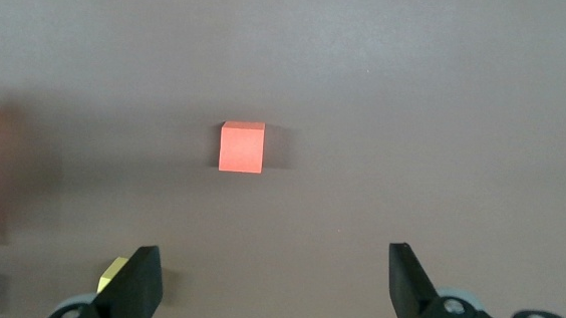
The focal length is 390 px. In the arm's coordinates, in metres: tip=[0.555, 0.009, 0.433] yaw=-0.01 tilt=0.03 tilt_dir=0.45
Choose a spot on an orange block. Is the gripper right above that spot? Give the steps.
Orange block: pixel (242, 136)
Spot straight below the gripper: (283, 118)
Offset right in the picture ≈ -0.056 m
Offset up in the picture ≈ -0.018 m
Picture right, in the arm's axes = (cos(yaw), sin(yaw)) = (cos(-0.01), sin(-0.01)) = (1.000, -0.010)
Picture up, in the arm's axes = (-sin(yaw), cos(yaw)) = (0.010, 1.000)
Move = offset right × picture right + offset up × picture up = -0.056 × (1.000, -0.010) + (-0.018) × (0.010, 1.000) = (-0.056, -0.017) m
Target = tip + move = (0.555, 0.009) + (-0.056, -0.017) = (0.499, -0.008) m
Distance to move = √((-0.056)² + (-0.017)²) = 0.059 m
Lined up (within 0.02 m)? 0.059 ≥ 0.02, so no
